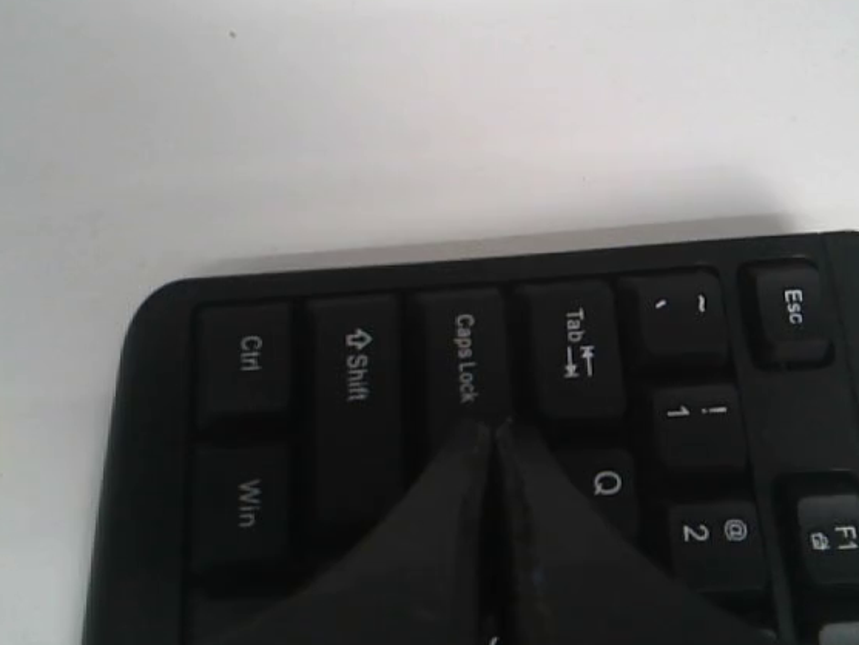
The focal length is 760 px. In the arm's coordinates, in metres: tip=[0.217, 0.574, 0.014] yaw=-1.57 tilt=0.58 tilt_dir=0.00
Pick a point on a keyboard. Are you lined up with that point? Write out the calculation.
Keyboard: pixel (716, 388)
Going straight down, the gripper lands at: (488, 511)
Gap right in the image ≈ 0.037 m
Gap up in the image ≈ 0.022 m
Image right, in the arm's axes = (cos(yaw), sin(yaw)) = (cos(-1.57), sin(-1.57)) = (0.001, -1.000)
Image up, in the arm's axes = (-sin(yaw), cos(yaw)) = (1.000, 0.001)
Move = gap right · image right + gap up · image up = 0.037 · (0.001, -1.000) + 0.022 · (1.000, 0.001) = (0.022, -0.037) m
Target = tip + move = (0.217, 0.574) + (0.022, -0.037) = (0.239, 0.537) m
Length of the move = √(0.022² + (-0.037)²) = 0.043 m
Lined up (within 0.02 m)? 0.043 ≥ 0.02, so no
